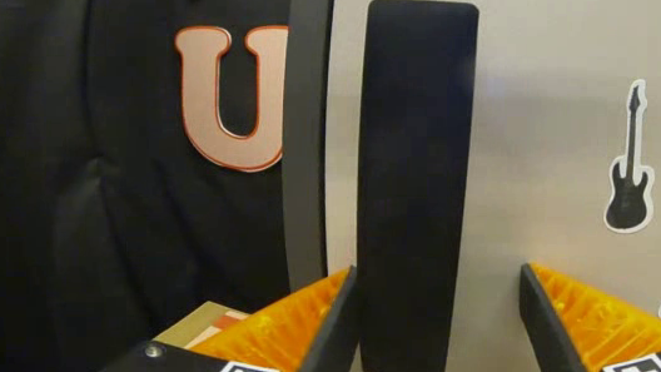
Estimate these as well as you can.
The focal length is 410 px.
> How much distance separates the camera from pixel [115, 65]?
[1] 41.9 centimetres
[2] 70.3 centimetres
2
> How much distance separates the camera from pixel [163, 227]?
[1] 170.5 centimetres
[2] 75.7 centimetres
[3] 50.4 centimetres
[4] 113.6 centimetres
2
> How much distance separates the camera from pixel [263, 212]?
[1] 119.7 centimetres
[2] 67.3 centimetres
2
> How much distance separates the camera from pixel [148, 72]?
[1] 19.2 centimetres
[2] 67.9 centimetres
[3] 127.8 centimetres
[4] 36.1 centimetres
2
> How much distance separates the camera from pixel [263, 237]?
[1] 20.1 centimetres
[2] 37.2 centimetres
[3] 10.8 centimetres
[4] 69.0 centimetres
4
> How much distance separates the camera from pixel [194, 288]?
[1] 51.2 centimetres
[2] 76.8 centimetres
2
